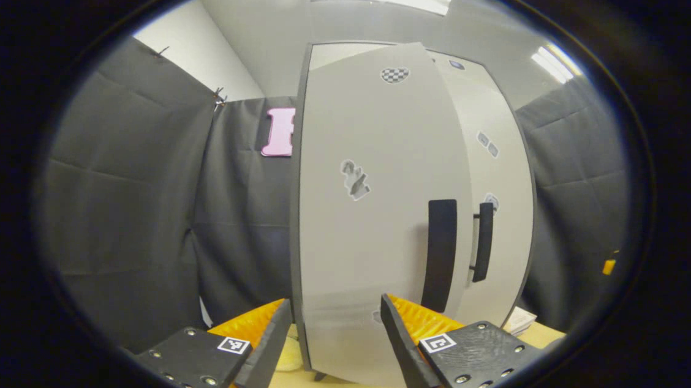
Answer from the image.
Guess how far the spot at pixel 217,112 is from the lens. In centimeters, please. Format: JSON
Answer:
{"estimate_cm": 86.8}
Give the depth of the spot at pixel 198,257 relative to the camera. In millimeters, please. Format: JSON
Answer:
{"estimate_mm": 660}
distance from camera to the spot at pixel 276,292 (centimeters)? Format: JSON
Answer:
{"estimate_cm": 73.0}
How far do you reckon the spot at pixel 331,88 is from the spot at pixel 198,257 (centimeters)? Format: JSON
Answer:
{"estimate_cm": 91.1}
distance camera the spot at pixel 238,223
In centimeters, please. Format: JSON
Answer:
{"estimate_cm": 75.3}
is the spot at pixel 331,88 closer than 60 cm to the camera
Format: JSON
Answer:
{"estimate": true}
